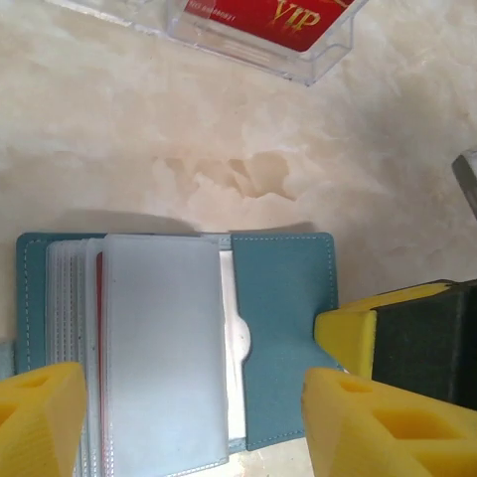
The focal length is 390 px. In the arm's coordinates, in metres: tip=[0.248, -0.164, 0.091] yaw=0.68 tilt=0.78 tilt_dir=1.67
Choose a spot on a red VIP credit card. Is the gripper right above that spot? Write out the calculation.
Red VIP credit card: pixel (293, 24)
Where the gripper would land: (112, 355)
Gap right in the image ≈ 0.091 m
Gap up in the image ≈ 0.173 m
Image right, in the arm's axes = (cos(yaw), sin(yaw)) = (cos(0.68), sin(0.68)) = (0.778, 0.629)
Image up, in the arm's axes = (-sin(yaw), cos(yaw)) = (-0.629, 0.778)
Move = gap right × image right + gap up × image up = 0.091 × (0.778, 0.629) + 0.173 × (-0.629, 0.778) = (-0.038, 0.192) m
Target = tip + move = (0.248, -0.164) + (-0.038, 0.192) = (0.210, 0.028) m
Length of the move = √((-0.038)² + 0.192²) = 0.196 m
Lined up (within 0.02 m)? 0.196 ≥ 0.02, so no
